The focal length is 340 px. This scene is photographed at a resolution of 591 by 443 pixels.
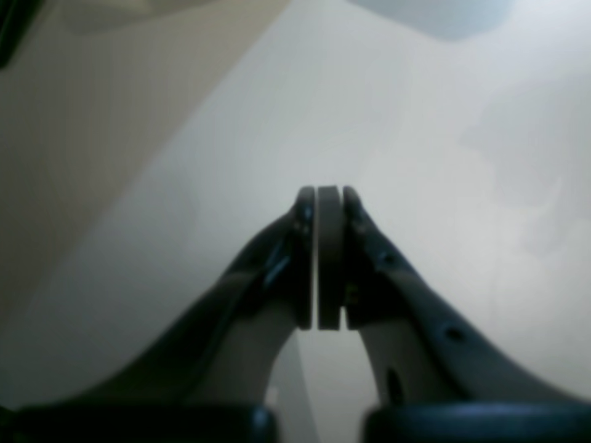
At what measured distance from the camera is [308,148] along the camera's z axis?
9.98 inches

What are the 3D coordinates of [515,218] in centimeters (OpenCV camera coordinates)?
(13.4, -0.2, 19.2)

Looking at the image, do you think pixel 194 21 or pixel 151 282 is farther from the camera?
pixel 194 21

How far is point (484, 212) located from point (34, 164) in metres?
0.390

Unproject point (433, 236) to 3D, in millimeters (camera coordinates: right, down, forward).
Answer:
(87, 9, 202)

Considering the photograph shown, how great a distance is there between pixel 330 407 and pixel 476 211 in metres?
0.146

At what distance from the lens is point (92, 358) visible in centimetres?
24.6

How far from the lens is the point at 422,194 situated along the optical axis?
21.4cm

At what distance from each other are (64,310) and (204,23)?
286 millimetres

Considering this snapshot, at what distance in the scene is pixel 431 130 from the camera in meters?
0.228

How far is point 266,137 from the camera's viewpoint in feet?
0.882

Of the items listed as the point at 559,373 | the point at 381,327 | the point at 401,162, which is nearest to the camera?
the point at 381,327

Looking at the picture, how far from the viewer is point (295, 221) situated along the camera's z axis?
100mm

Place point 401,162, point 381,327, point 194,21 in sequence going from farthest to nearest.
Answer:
point 194,21
point 401,162
point 381,327

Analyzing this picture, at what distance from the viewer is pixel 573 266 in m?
0.173

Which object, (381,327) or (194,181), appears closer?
(381,327)

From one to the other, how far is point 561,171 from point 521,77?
0.075 metres

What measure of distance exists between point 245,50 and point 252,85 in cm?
4.4

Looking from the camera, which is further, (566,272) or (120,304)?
(120,304)

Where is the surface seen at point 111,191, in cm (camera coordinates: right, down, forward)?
(-15.3, -2.5, 29.6)

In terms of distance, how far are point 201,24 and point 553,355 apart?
15.47 inches

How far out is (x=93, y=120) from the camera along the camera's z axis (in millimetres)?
333

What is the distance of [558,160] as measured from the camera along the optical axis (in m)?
0.195
